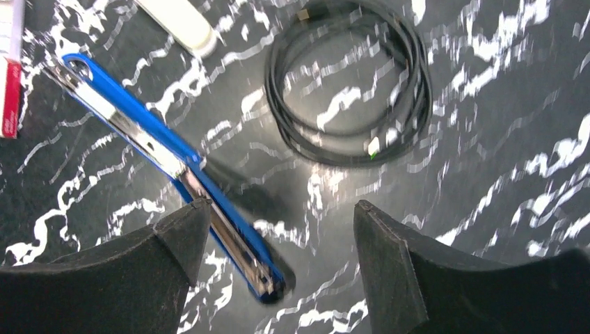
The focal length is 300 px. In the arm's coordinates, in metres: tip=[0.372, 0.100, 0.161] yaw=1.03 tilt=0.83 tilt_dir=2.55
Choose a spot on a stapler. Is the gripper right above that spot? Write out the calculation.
Stapler: at (167, 149)
Where the gripper would land: (277, 182)
Offset right in the picture ≈ -0.096 m
Offset up in the picture ≈ 0.031 m
Picture right, in the arm's axes = (cos(yaw), sin(yaw)) = (cos(1.03), sin(1.03)) = (0.515, 0.857)
Picture up, in the arm's axes = (-sin(yaw), cos(yaw)) = (-0.857, 0.515)
Move = offset right × picture right + offset up × picture up = -0.096 × (0.515, 0.857) + 0.031 × (-0.857, 0.515) = (-0.076, -0.066) m
Target = tip + move = (0.372, 0.100) + (-0.076, -0.066) = (0.296, 0.034) m
Length of the move = √((-0.076)² + (-0.066)²) = 0.101 m
Lined up (within 0.02 m)? 0.101 ≥ 0.02, so no
